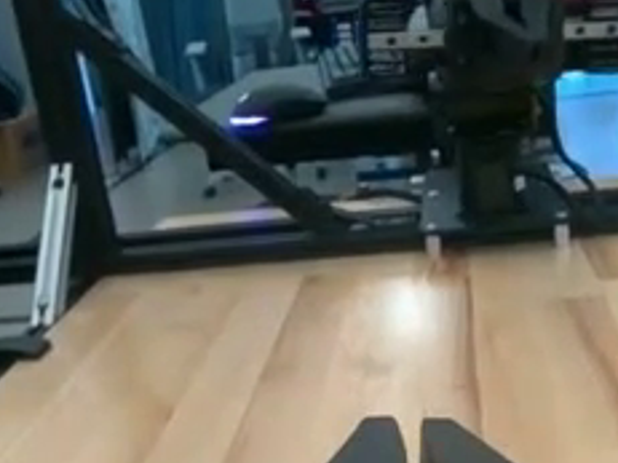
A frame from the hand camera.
The image puts the point at (440, 239) at a depth of 73.0 cm.
The image puts the point at (127, 231) at a depth of 84.6 cm.
Straight-line distance, the point at (440, 239) to the point at (127, 231): 30.8 cm.
The camera sees the point at (250, 127) at a depth of 108.8 cm.
The point at (536, 100) and the point at (145, 362) differ in depth, and the closer of them is the point at (145, 362).
The distance from the camera to the point at (92, 220) is 78.0 cm.
